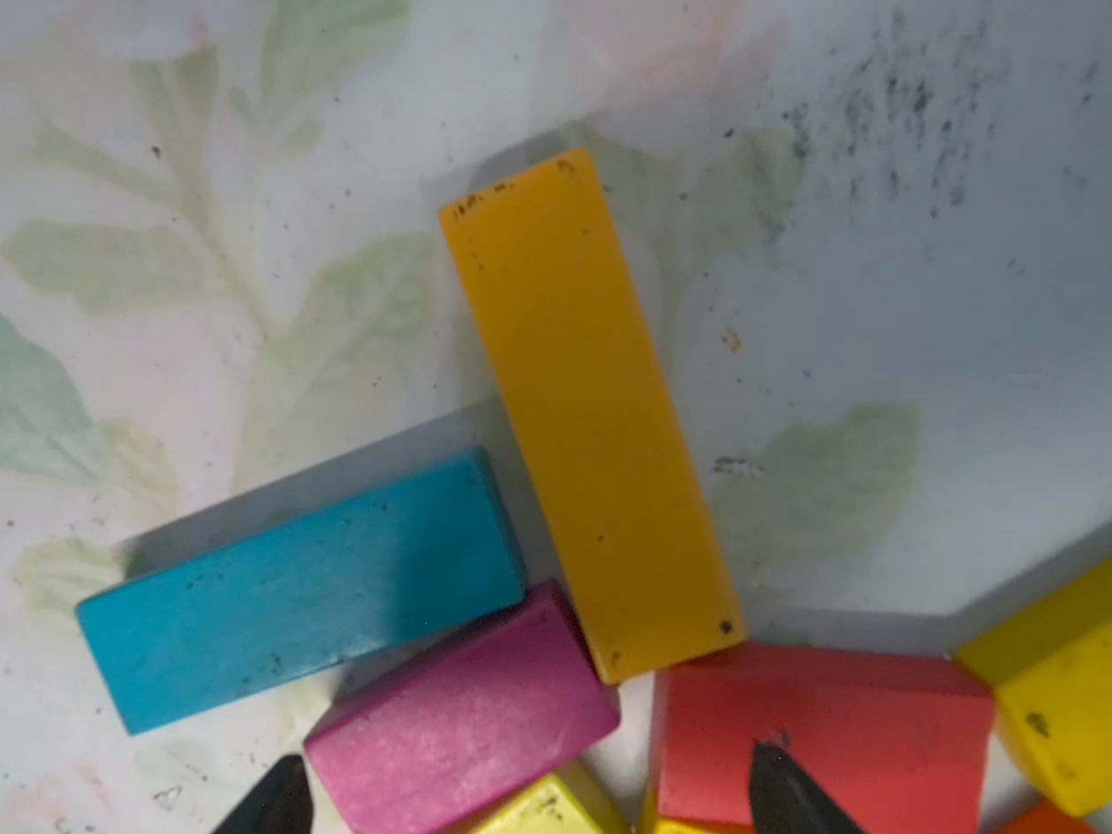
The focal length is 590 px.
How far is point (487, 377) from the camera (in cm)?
12.5
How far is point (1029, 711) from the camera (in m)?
0.11
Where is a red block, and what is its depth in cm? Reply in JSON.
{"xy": [822, 736], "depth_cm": 11.5}
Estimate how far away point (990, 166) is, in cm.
11.3
